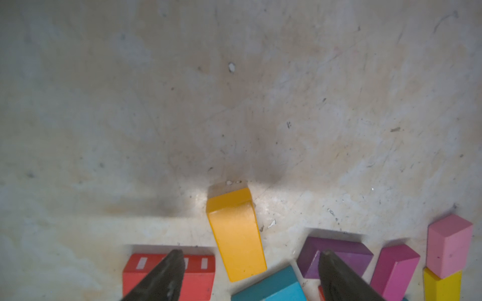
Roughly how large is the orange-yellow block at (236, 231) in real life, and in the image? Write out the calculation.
Physical span ≈ 6.2 cm
Endpoints: (225, 193), (250, 276)
Apparent span = √((250 - 225)² + (276 - 193)²) = 87 px
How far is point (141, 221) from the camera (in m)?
0.108
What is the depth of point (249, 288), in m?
0.144
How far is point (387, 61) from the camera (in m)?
0.102
